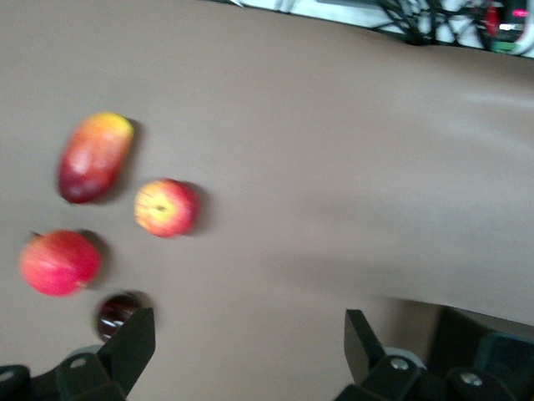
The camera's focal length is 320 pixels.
Which way, right or left, should the robot turn its wrist to bring the apple to the middle of the picture? left
Would the apple sit on the left once the photo is rotated through 180 degrees? no
